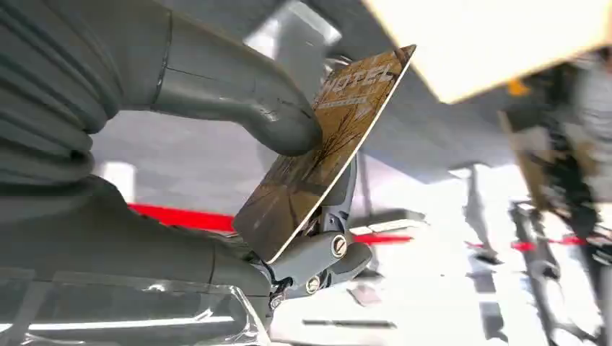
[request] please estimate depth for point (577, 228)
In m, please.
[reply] 1.37m
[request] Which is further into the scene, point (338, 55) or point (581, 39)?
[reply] point (338, 55)
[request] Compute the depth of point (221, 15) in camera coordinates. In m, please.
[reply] 1.23m
